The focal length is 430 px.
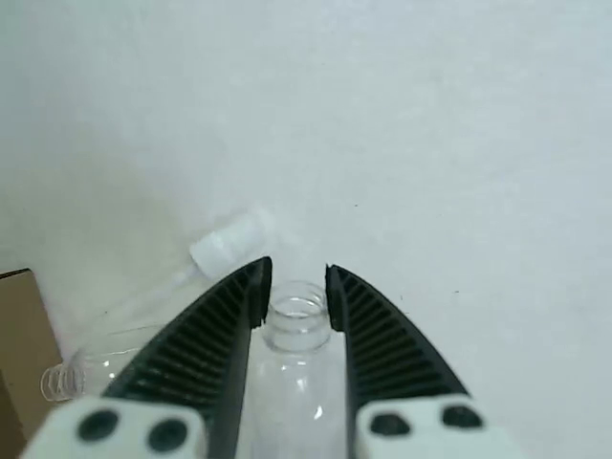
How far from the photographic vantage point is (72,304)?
9.70 inches

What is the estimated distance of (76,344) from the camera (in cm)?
24.8

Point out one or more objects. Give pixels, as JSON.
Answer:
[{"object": "uncapped bottle", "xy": [296, 320]}]

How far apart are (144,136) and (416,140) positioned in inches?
5.99

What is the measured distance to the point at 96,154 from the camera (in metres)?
0.241

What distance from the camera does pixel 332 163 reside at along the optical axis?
0.244m

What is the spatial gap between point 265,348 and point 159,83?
0.518 ft

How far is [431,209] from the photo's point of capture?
248mm

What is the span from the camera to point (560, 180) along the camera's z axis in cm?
24.9

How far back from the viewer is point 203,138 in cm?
24.1

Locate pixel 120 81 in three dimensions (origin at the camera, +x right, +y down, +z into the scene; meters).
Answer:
(-0.107, -0.081, 0.238)

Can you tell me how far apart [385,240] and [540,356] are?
4.58 inches

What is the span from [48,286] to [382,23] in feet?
0.780

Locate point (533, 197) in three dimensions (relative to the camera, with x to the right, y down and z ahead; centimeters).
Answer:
(12.6, -1.9, 24.9)

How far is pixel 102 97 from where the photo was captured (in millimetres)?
238
